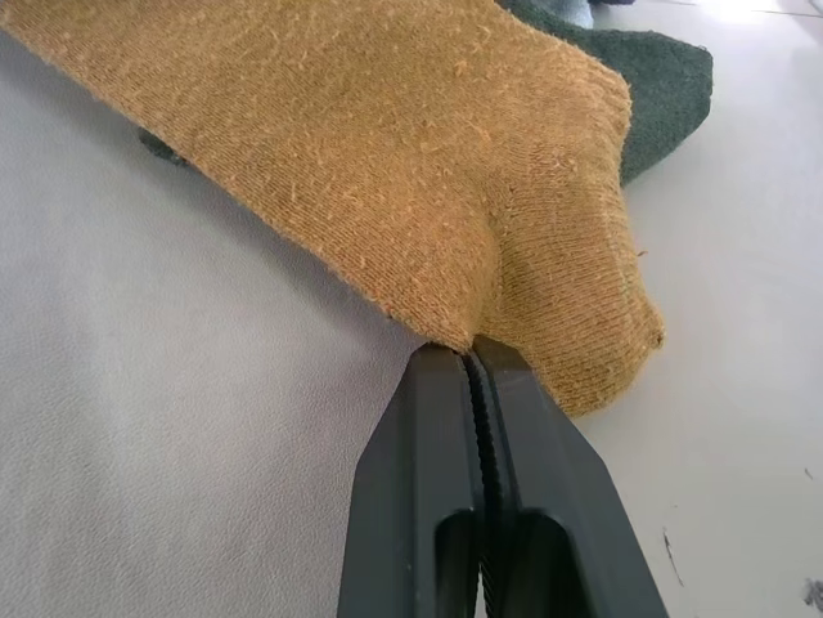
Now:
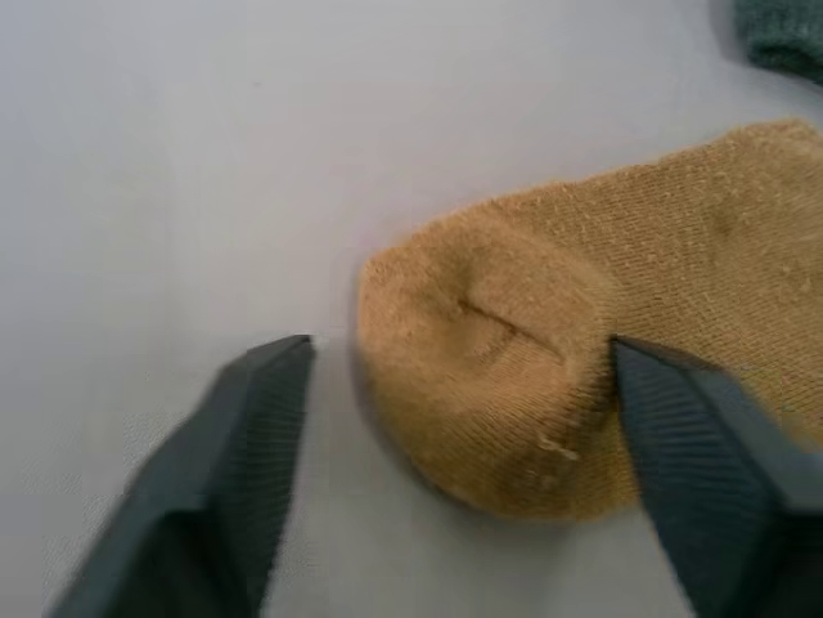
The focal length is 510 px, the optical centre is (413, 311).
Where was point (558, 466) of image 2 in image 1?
moved
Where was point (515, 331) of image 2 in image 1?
moved
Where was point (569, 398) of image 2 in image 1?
moved
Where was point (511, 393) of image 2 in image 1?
moved
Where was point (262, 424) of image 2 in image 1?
on the gripper
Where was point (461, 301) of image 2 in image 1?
moved
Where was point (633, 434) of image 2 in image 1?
on the gripper
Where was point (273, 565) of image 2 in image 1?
on the gripper
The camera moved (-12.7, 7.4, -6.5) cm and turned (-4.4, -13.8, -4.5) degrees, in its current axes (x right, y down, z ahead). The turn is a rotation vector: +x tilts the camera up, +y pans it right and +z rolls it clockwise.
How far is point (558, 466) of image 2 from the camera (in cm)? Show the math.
In image 1: it moved, so can't triangulate
Depth ≈ 8.9 cm
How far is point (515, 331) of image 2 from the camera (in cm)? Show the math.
In image 1: it moved, so can't triangulate
Depth ≈ 10.3 cm
